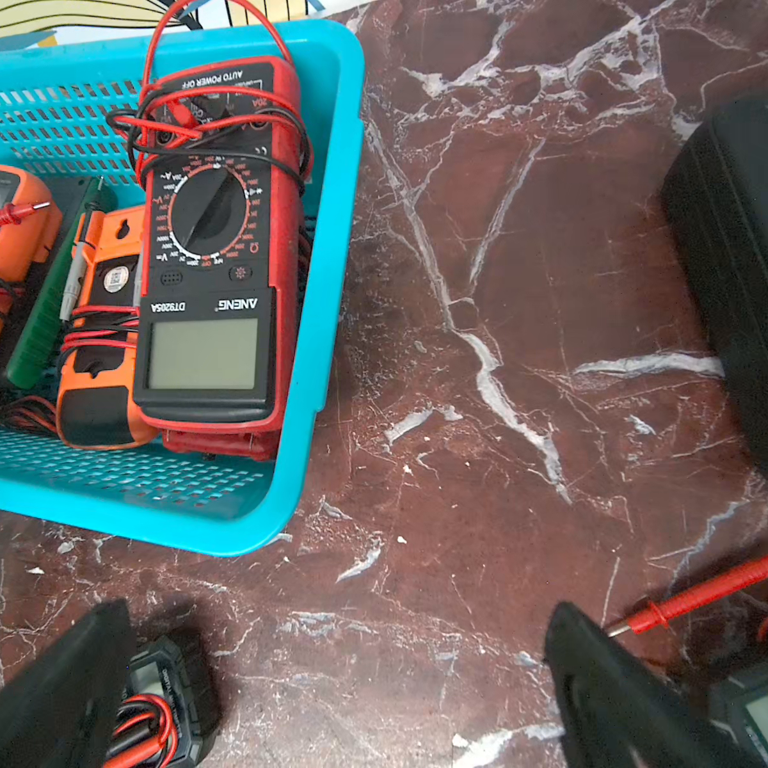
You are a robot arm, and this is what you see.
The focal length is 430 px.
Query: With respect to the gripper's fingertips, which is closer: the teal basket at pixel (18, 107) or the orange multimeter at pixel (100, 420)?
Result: the orange multimeter
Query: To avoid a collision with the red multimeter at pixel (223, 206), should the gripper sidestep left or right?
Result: right
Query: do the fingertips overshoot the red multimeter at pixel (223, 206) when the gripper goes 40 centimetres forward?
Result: yes
